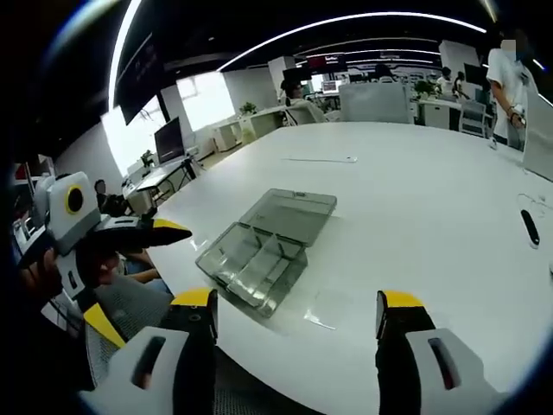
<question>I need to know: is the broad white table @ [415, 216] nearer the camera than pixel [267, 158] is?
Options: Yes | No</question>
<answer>Yes</answer>
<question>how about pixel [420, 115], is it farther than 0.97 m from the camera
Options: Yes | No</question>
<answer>Yes</answer>
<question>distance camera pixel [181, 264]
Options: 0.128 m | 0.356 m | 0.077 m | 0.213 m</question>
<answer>0.356 m</answer>
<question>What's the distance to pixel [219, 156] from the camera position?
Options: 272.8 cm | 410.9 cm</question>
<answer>410.9 cm</answer>
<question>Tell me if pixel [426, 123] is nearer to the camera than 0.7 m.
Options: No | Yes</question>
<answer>No</answer>
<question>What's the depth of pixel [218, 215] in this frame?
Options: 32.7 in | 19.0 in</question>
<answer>19.0 in</answer>
